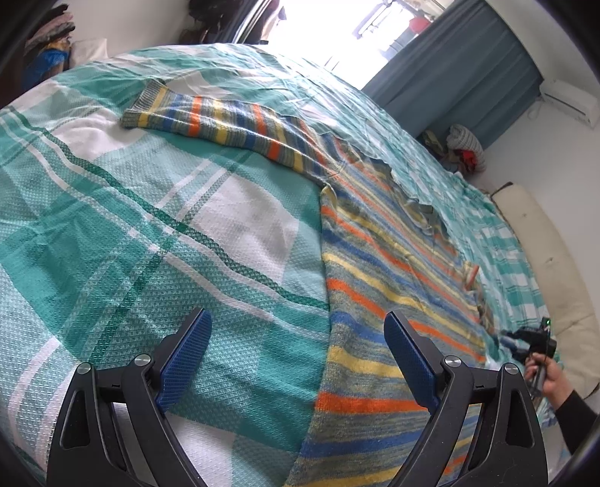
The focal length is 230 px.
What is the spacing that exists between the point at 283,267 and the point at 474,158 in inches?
98.92

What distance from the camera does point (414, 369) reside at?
7.5cm

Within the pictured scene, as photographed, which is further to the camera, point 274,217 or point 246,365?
point 274,217

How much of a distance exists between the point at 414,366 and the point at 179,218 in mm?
147

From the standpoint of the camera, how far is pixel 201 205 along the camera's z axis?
147 millimetres

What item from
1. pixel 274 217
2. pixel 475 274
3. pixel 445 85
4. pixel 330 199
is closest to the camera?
pixel 274 217

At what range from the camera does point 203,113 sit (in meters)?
0.21

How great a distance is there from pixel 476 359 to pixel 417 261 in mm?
194

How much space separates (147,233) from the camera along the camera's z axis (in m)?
0.11

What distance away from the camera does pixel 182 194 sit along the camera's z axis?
0.472 ft

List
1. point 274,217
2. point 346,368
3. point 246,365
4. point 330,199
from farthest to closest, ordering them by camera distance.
point 330,199 → point 274,217 → point 346,368 → point 246,365

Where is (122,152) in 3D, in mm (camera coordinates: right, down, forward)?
(-138, -72, 133)

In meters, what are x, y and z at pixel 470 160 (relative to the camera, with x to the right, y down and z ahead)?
(1.688, -0.828, 1.758)

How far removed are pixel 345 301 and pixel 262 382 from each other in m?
0.08

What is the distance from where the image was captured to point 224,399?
0.278ft

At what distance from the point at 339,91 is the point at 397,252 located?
83.8 centimetres

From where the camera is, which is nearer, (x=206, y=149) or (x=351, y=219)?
(x=206, y=149)

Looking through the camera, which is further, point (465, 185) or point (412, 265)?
point (465, 185)

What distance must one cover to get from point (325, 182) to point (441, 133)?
2.51m

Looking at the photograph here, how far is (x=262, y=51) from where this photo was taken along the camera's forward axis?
0.60 metres

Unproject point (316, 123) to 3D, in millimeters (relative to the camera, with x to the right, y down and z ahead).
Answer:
(29, -213, 374)

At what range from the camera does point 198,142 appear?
7.51 inches

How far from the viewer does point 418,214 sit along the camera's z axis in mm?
415
